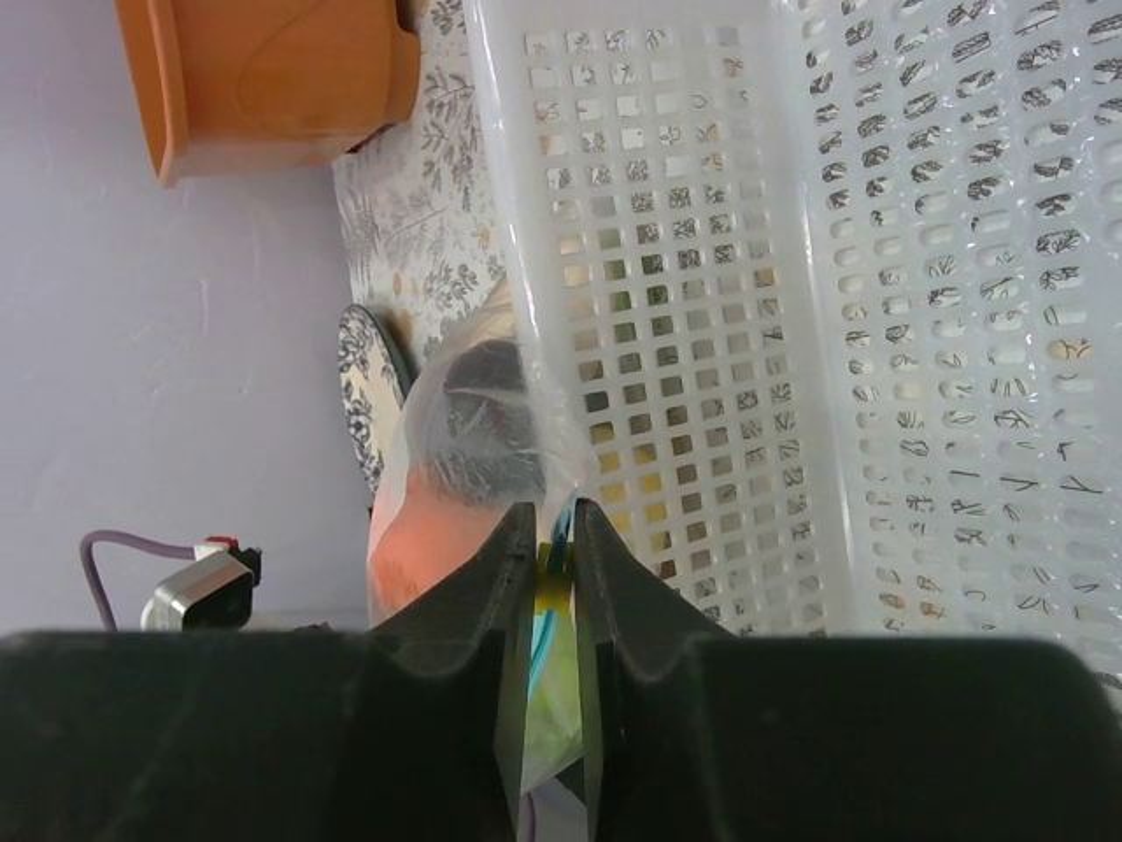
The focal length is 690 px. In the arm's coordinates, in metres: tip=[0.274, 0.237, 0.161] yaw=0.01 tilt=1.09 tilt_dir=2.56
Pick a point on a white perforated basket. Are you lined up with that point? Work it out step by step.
White perforated basket: pixel (816, 232)
Going straight down, the gripper lands at: (934, 407)
Offset right in the image ≈ -0.052 m
Offset up in the image ≈ 0.052 m
Image right, in the arm's axes = (cos(yaw), sin(yaw)) = (cos(0.01), sin(0.01)) = (1.000, 0.010)
Image up, in the arm's axes = (-sin(yaw), cos(yaw)) = (-0.010, 1.000)
Move = offset right · image right + offset up · image up = -0.052 · (1.000, 0.010) + 0.052 · (-0.010, 1.000) = (-0.053, 0.051) m
Goal = tip + move = (0.274, 0.237) + (-0.053, 0.051) = (0.221, 0.288) m
Distance to move = √((-0.053)² + 0.051²) = 0.074 m
Lined up (within 0.02 m)? 0.074 ≥ 0.02, so no
